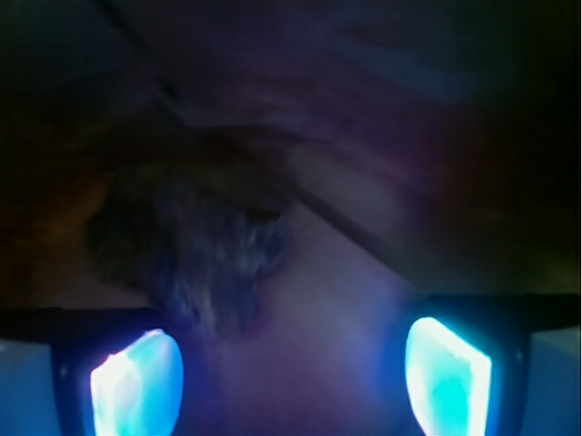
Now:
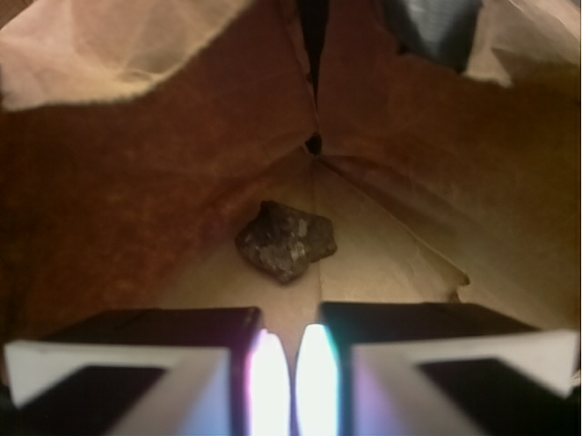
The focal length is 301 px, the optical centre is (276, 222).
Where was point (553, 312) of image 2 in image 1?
out of view
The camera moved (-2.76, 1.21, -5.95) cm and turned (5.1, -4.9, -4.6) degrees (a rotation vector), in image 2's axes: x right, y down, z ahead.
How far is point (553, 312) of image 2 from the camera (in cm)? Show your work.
Same point in image 1: out of view, so can't triangulate
Estimated depth ≈ 10.9 cm
